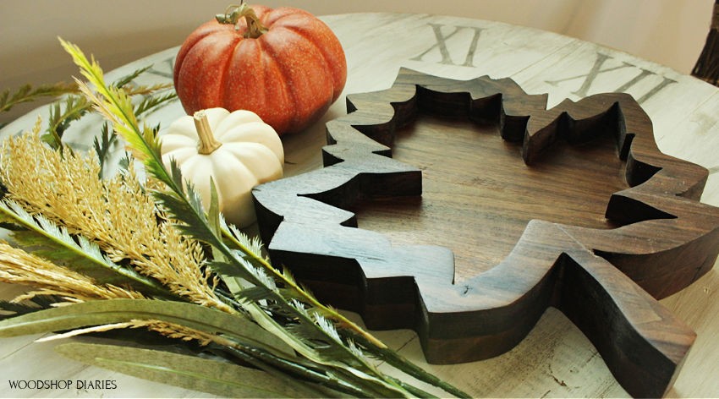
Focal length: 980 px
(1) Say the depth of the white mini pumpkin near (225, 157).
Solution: About 0.688 metres
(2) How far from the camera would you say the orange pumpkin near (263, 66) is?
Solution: About 0.751 metres
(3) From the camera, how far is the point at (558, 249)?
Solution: About 0.603 metres
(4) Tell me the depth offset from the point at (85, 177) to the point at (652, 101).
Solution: About 0.203 metres
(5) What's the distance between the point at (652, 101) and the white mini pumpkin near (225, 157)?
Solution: About 0.375 metres
